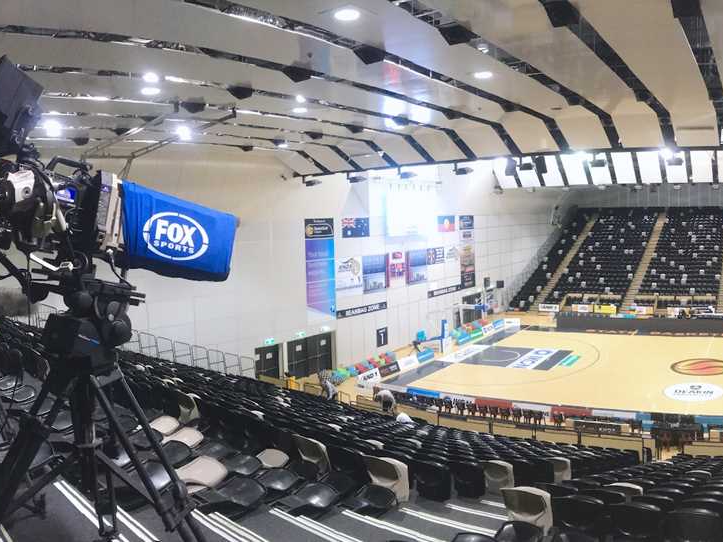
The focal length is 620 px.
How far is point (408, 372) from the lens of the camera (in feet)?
78.6

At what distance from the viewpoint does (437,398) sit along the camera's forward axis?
18.6 metres

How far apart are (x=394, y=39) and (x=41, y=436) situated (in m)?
6.54

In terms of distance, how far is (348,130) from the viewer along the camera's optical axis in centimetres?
1522

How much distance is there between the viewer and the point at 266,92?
1094cm

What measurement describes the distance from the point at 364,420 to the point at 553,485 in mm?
6221

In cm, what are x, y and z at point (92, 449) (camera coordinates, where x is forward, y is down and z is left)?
(288, 82, 123)

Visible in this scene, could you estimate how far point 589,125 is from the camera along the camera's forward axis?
42.9 ft

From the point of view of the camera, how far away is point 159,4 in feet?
21.2

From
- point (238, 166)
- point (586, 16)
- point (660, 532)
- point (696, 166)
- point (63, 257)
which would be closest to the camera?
point (63, 257)

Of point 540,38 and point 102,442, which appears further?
point 540,38

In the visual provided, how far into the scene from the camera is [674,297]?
31588 mm

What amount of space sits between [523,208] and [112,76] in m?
32.6

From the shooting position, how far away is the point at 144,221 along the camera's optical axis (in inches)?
111

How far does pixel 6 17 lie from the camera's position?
256 inches

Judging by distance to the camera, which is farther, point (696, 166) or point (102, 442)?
point (696, 166)

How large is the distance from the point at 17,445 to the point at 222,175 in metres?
18.6

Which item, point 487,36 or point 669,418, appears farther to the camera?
point 669,418

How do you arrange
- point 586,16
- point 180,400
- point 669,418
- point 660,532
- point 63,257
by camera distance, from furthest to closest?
point 669,418, point 180,400, point 586,16, point 660,532, point 63,257

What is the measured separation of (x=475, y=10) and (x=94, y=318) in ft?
18.2

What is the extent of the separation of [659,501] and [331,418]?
6.34 meters

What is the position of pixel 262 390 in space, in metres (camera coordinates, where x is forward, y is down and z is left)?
(14.62, 2.82, 2.32)

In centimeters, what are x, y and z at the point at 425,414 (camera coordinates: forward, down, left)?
(1685, 394, -176)
